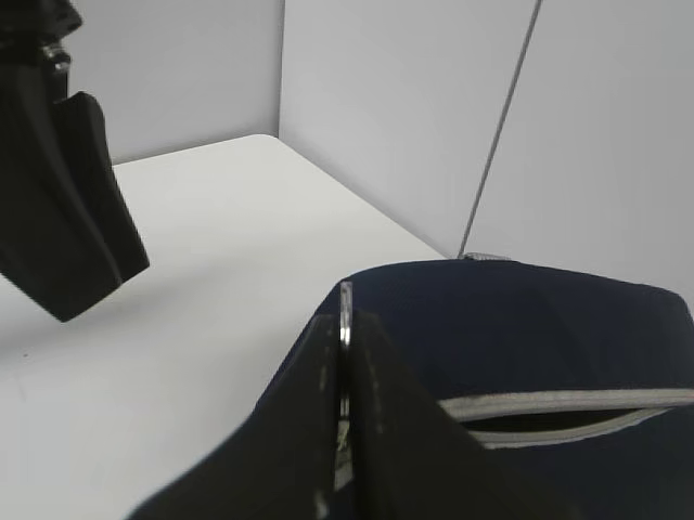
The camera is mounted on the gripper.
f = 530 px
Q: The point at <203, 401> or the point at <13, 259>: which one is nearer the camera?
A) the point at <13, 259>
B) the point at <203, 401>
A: A
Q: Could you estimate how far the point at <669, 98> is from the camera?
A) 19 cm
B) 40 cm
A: B
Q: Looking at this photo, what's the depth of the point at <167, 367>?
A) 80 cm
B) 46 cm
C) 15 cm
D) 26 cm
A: B
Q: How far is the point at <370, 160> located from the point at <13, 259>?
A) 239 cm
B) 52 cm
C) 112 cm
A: B
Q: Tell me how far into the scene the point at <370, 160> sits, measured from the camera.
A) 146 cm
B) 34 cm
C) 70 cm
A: C
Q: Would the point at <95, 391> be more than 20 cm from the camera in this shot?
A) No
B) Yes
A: B
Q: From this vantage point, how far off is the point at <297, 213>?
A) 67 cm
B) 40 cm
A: A
